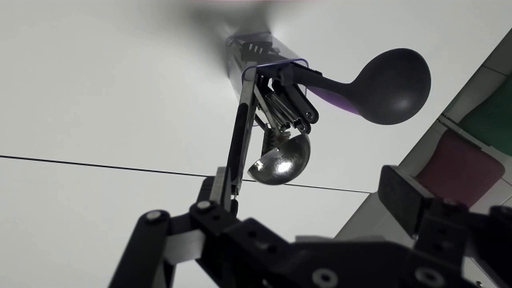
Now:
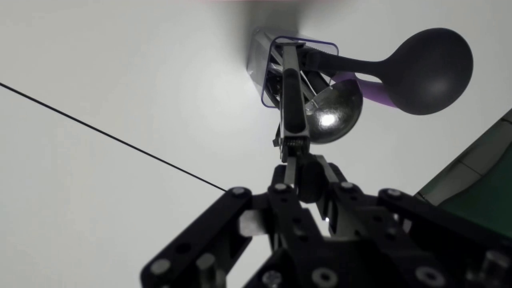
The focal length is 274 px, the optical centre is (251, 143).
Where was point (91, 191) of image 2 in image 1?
[134, 212]
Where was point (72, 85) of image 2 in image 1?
[84, 141]
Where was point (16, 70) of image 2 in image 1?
[36, 145]
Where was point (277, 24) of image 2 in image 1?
[244, 28]
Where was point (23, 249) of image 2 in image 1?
[101, 264]
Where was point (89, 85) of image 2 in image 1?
[98, 137]
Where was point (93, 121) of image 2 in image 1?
[113, 162]
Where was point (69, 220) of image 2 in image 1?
[126, 236]
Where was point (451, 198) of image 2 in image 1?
[474, 111]
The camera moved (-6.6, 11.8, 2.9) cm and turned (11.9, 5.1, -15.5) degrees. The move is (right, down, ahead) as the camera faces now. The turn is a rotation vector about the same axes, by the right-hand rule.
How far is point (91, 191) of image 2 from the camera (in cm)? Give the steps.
Match in image 1: (134, 212)
Lens distortion: small
Corrected for the turn = (134, 212) rotated by (-11.9, -5.1, 15.5) degrees = (71, 238)
Disparity in y = 238 - 191 = 47 px
Pixels from centre = 238 - 143 = 95 px
Depth = (focal length · move down - pixels from centre · move ahead) / disparity = (274 · 11.8 - 95 · 2.9) / 47 = (3233.2 - 275.5) / 47 = 2957.7 / 47 = 62.9 cm
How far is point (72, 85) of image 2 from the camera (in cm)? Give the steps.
Match in image 1: (84, 141)
Lens distortion: small
Corrected for the turn = (84, 141) rotated by (-11.9, -5.1, 15.5) degrees = (48, 148)
Disparity in y = 148 - 85 = 63 px
Pixels from centre = 148 - 143 = 5 px
Depth = (focal length · move down - pixels from centre · move ahead) / disparity = (274 · 11.8 - 5 · 2.9) / 63 = (3233.2 - 14.5) / 63 = 3218.7 / 63 = 51.1 cm
